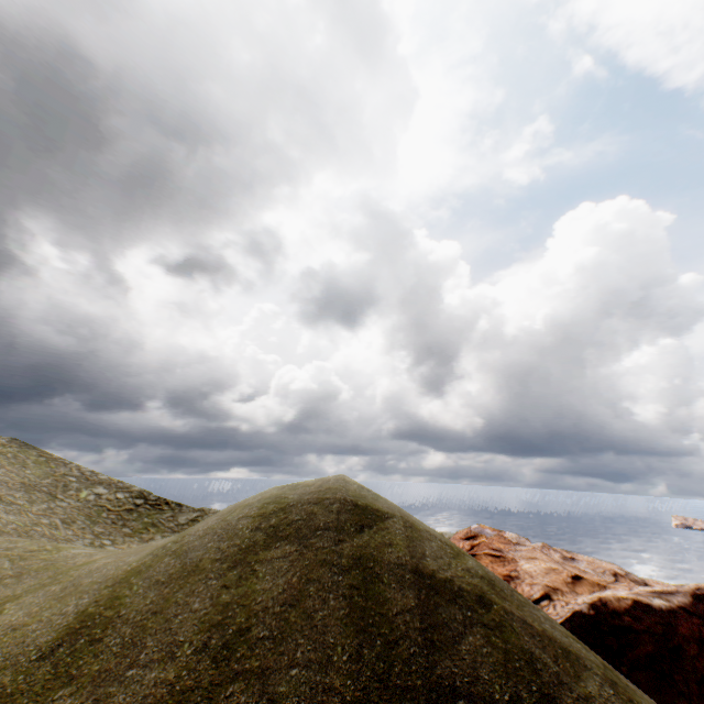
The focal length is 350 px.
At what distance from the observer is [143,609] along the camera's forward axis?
25.6 ft

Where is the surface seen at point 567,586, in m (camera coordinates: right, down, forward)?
(9.94, 10.85, 16.27)

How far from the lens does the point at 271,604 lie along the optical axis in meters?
7.70

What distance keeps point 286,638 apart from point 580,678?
254 inches

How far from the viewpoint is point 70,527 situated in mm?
25000

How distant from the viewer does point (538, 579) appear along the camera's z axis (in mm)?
17078

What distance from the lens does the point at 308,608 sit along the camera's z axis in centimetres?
759

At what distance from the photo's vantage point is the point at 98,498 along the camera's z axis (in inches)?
1192

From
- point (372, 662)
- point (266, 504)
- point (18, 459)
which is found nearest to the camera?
point (372, 662)

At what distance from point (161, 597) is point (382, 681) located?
5.23 m

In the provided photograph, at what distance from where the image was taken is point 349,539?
9.64 m

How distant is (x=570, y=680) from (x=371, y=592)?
4.46 m

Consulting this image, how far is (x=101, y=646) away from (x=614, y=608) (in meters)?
17.8

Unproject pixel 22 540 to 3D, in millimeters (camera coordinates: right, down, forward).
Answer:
(-13052, 7474, 13945)

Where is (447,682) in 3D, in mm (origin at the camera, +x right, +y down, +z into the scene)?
(1758, 6108, 6504)

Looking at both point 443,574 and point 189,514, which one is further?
point 189,514

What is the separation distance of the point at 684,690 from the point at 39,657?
816 inches

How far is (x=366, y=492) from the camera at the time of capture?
13.1 meters

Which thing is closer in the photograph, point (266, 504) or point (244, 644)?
point (244, 644)

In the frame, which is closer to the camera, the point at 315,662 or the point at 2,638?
the point at 315,662

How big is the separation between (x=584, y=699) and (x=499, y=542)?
20940 millimetres

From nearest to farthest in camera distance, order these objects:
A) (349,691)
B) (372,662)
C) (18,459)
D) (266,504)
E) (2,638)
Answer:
1. (349,691)
2. (372,662)
3. (2,638)
4. (266,504)
5. (18,459)

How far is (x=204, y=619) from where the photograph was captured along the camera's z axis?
7434 mm
